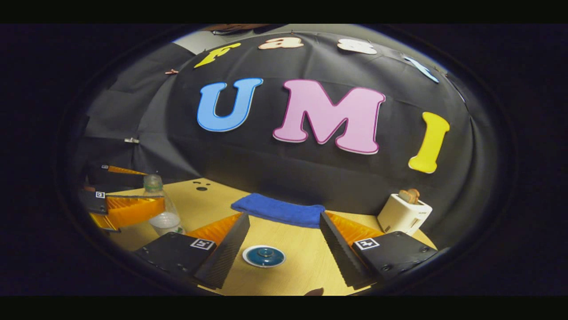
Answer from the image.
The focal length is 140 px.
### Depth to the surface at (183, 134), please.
It's about 55.7 centimeters away.

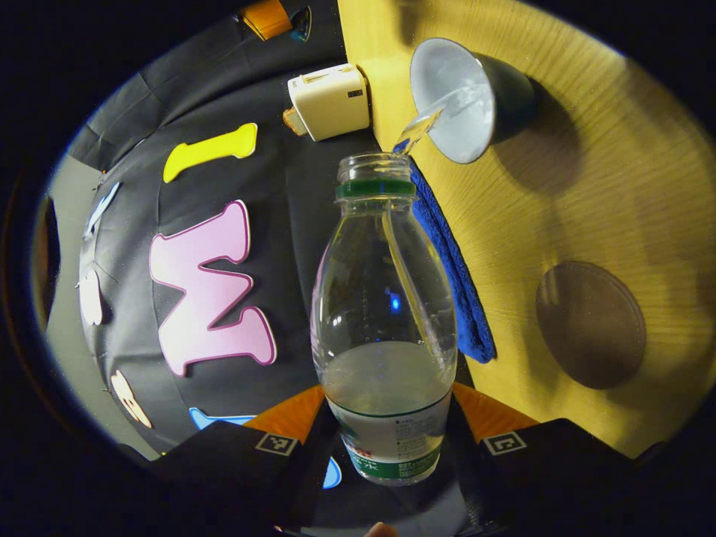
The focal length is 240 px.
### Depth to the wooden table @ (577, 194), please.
It's about 7.2 centimeters away.

